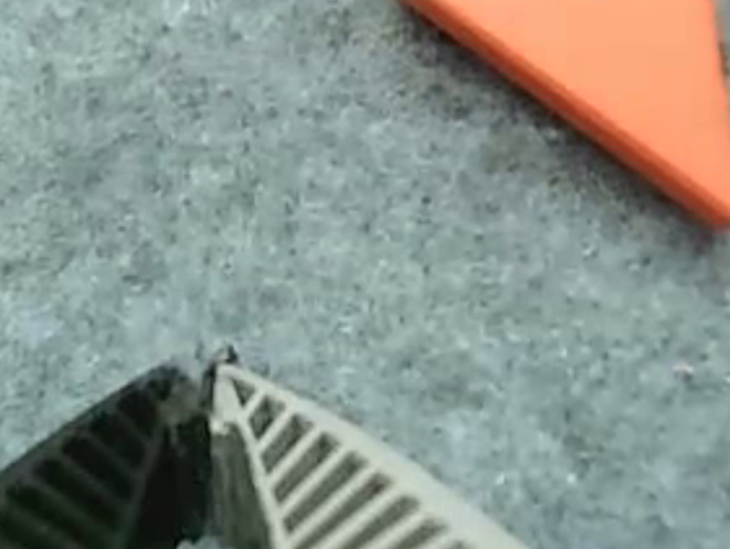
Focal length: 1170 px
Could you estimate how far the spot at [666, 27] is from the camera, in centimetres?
12.9 centimetres
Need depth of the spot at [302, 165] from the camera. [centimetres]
14.1 centimetres
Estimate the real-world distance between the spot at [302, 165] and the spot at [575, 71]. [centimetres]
3.4 centimetres
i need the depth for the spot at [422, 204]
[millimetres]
140 millimetres
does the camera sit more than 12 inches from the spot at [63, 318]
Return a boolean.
False
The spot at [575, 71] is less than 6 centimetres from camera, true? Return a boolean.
False
